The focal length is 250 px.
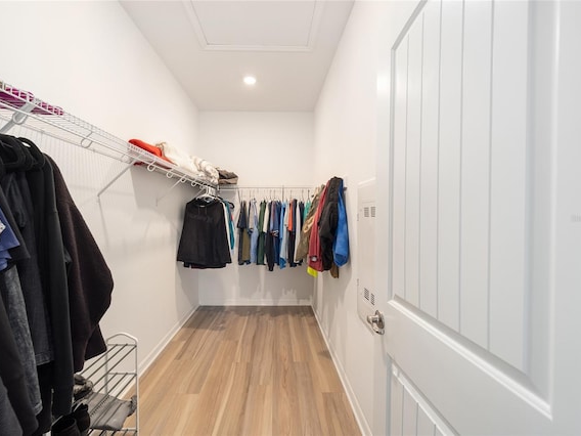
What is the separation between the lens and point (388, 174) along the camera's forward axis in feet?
2.69

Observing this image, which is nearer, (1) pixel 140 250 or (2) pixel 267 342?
(1) pixel 140 250

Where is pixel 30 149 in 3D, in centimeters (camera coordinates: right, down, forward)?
(-82, -21, 73)

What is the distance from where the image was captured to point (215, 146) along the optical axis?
345 centimetres

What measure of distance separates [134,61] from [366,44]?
1.70m

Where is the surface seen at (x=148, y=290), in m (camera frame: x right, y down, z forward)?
(-1.21, 0.61, 2.04)

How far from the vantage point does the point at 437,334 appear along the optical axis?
60 cm

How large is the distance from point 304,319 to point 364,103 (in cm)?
247

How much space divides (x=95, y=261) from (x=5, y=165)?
1.27 feet

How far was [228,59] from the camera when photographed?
7.56 feet

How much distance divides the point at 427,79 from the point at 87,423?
170cm

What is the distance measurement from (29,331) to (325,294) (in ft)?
7.50

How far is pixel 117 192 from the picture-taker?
163cm

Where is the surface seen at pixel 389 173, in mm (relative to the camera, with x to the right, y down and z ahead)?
(318, -144, 816)

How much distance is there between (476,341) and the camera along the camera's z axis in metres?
0.49

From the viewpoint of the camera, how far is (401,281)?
30.0 inches

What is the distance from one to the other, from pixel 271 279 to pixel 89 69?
2878 mm

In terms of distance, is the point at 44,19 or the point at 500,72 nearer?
the point at 500,72

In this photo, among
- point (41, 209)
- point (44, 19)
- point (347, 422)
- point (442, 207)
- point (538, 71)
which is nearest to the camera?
point (538, 71)

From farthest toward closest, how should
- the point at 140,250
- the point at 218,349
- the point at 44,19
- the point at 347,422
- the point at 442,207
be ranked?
the point at 218,349 → the point at 140,250 → the point at 347,422 → the point at 44,19 → the point at 442,207

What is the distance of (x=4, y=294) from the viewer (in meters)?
0.63

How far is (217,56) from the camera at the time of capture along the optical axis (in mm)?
2259

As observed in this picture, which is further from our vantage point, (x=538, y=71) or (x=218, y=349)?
(x=218, y=349)
